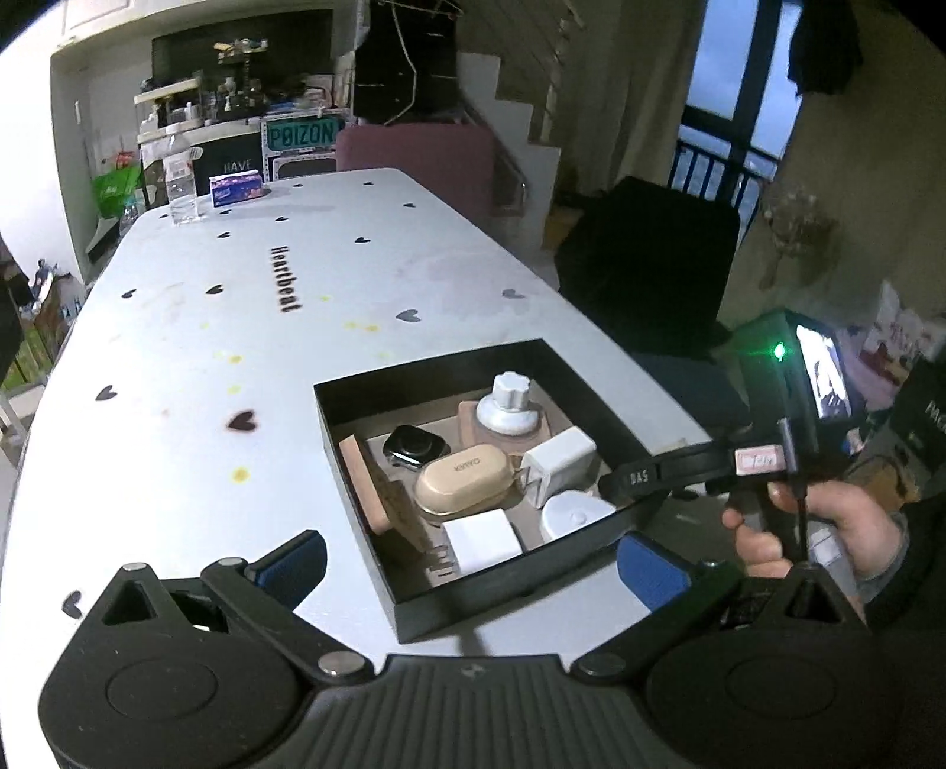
If a scanner read the photo column by column starting from the right, which would it reach first: the tissue pack or the white puck?
the white puck
If a tape measure were stretched from the tissue pack to the white puck, which way would it unroll in the image, right or left?
right
In pixel coordinates with the origin at the top-left and y increasing downward, which has the larger y value: the tissue pack or the white puck?
the white puck
Cropping slivers off the image's lower edge, which object is lost sooner, the tissue pack or the wooden block at column 466, row 425?
the wooden block
